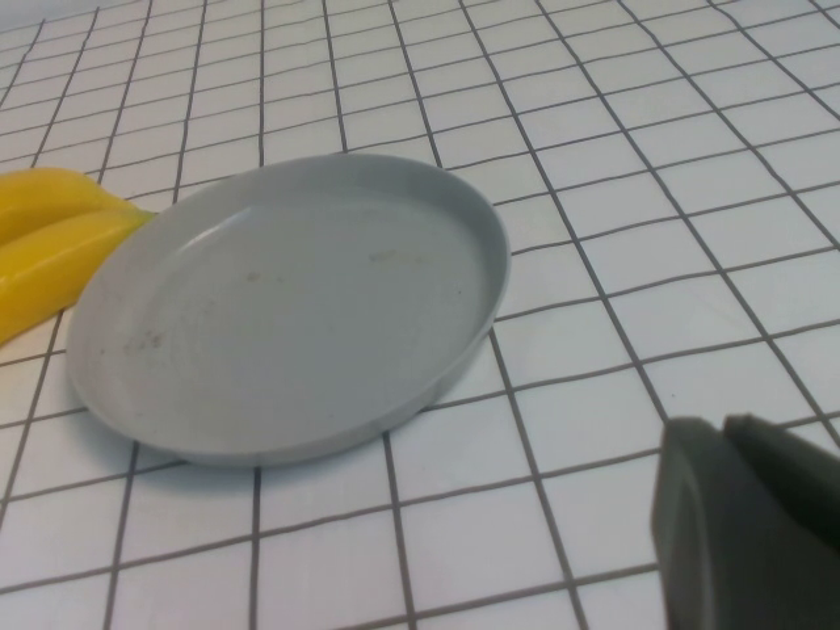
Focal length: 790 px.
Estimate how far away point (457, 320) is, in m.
0.33
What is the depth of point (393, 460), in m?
0.29
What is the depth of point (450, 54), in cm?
52.5
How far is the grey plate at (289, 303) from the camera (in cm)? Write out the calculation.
True size: about 18.8 cm
Edges: (71, 381), (507, 245)
Size in pixels = sqrt((507 - 71)^2 + (381 - 245)^2) = 457 px
Depth = focal length * true size / size in pixels = 790 * 18.8 / 457 = 32.5 cm
